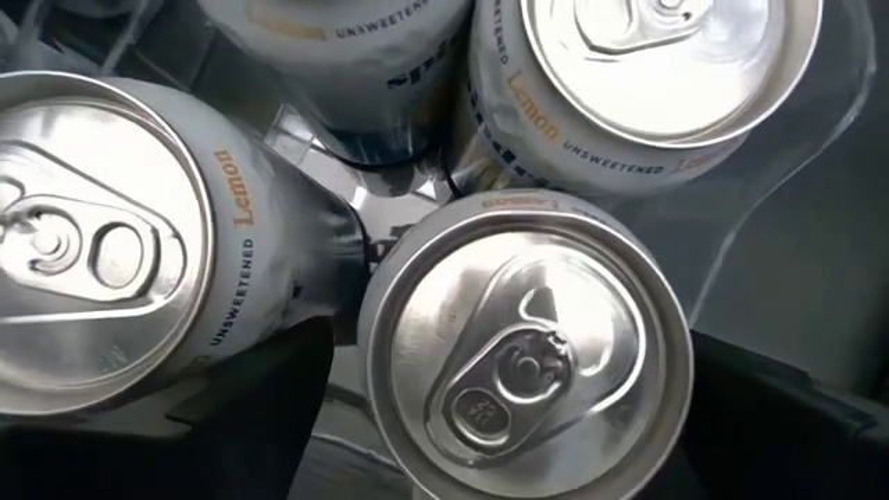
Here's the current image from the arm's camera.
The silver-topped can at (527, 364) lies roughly 4 cm from the fingertips.
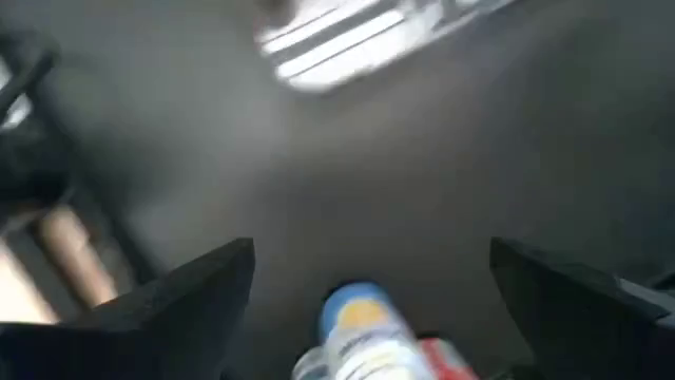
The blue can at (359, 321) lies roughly 14 cm from the fingertips.
